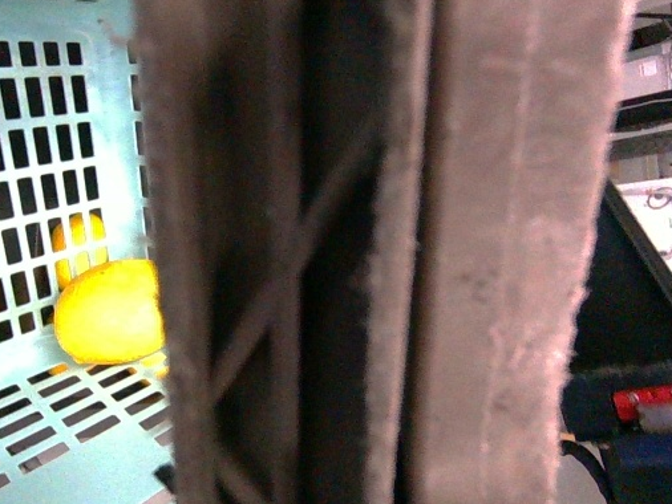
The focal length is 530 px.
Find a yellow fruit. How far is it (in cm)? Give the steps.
Pixel: (109, 322)
Opposite edges: (101, 266), (113, 362)
Size in the image = √((113 - 101)² + (362 - 266)²) = 97 px
Real size ≈ 5.8 cm
Depth = focal length × real size / size in the image = 530 × 5.8 / 97 = 31.7 cm
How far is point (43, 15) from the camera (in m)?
0.278
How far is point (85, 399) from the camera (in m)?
0.306
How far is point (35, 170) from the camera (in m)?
0.305
